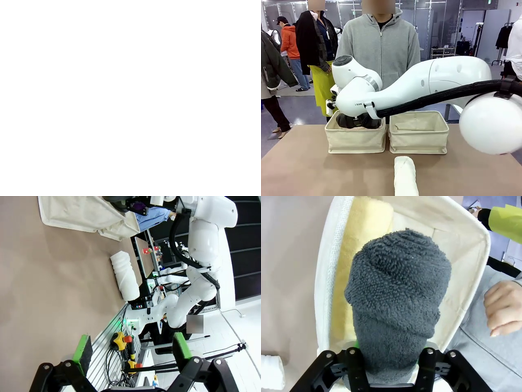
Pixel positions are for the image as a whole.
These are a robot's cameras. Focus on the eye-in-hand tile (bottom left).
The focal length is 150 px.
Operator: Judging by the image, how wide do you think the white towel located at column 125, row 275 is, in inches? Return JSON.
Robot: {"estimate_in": 3.2}
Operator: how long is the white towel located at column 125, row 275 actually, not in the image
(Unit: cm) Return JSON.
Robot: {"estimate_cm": 20.9}
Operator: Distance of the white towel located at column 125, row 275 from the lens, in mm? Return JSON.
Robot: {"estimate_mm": 607}
